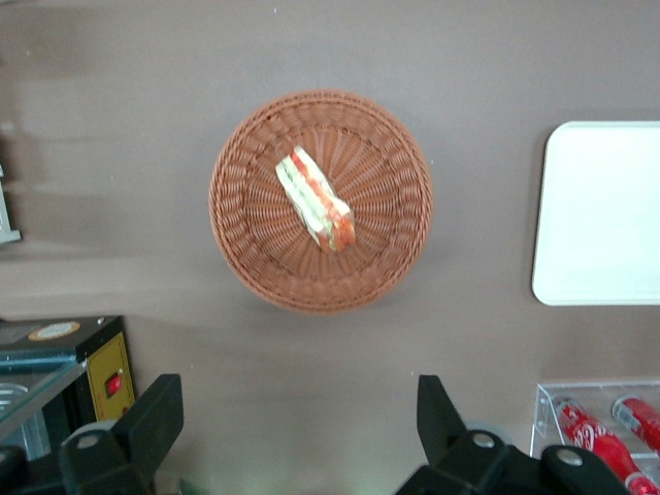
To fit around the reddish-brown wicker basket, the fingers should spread 11 inches.
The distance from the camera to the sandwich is 18 inches.
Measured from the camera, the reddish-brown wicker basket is 22 inches away.
